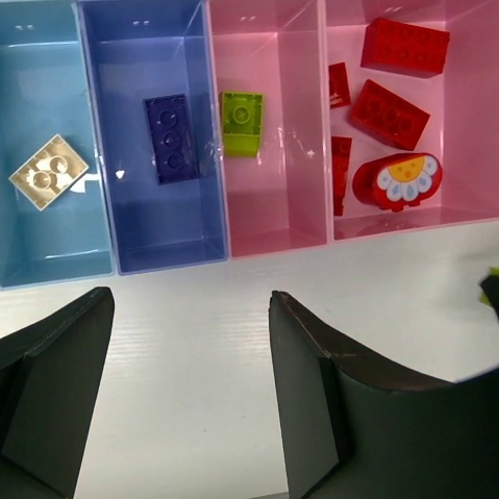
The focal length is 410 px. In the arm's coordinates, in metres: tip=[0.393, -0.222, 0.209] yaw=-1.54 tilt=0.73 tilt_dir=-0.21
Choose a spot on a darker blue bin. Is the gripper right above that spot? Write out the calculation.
Darker blue bin: at (147, 45)
Where the gripper would land: (147, 233)
Error right in the image ≈ 0.002 m
Error up in the image ≈ 0.142 m
Image right, in the arm's axes = (cos(yaw), sin(yaw)) = (cos(-1.54), sin(-1.54)) = (0.031, -1.000)
Image up, in the arm's axes = (-sin(yaw), cos(yaw)) = (1.000, 0.031)
Move = error right · image right + error up · image up = 0.002 · (0.031, -1.000) + 0.142 · (1.000, 0.031) = (0.142, 0.002) m
Target = tip + move = (0.393, -0.222) + (0.142, 0.002) = (0.535, -0.220) m
Length of the move = √(0.142² + 0.002²) = 0.142 m
Lined up (within 0.02 m)? 0.142 ≥ 0.02, so no
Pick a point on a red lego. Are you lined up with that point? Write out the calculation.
Red lego: at (402, 48)
Where the gripper would land: (147, 233)
Error right in the image ≈ 0.200 m
Error up in the image ≈ 0.146 m
Image right, in the arm's axes = (cos(yaw), sin(yaw)) = (cos(-1.54), sin(-1.54)) = (0.031, -1.000)
Image up, in the arm's axes = (-sin(yaw), cos(yaw)) = (1.000, 0.031)
Move = error right · image right + error up · image up = 0.200 · (0.031, -1.000) + 0.146 · (1.000, 0.031) = (0.152, -0.195) m
Target = tip + move = (0.393, -0.222) + (0.152, -0.195) = (0.545, -0.417) m
Length of the move = √(0.152² + (-0.195)²) = 0.247 m
Lined up (within 0.02 m)? 0.247 ≥ 0.02, so no
